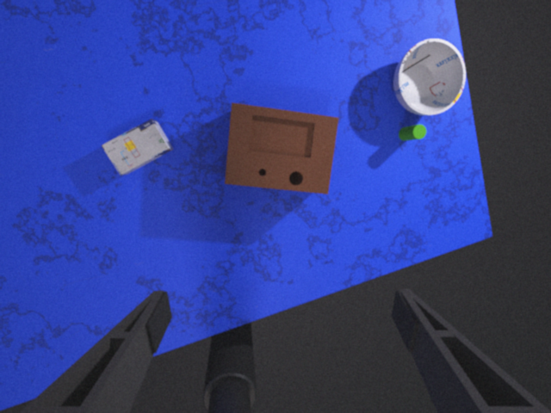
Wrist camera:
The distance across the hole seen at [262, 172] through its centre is 1.0 centimetres.
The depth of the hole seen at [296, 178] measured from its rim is 3.3 centimetres.
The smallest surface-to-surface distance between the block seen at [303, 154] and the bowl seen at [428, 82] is 10.4 centimetres.
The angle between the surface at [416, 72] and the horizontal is 0 deg.
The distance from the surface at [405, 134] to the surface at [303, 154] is 17.5 centimetres.
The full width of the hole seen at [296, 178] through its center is 1.9 centimetres.
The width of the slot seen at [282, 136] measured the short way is 4.6 centimetres.
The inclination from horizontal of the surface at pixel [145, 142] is 0 deg.
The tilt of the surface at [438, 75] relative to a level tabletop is 43 deg.
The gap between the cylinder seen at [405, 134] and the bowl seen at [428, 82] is 1.4 centimetres.
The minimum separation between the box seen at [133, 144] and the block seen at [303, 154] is 8.0 centimetres.
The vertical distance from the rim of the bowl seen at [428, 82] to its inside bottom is 3.8 centimetres.
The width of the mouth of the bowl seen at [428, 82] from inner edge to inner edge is 9.6 centimetres.
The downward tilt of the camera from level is 78 deg.
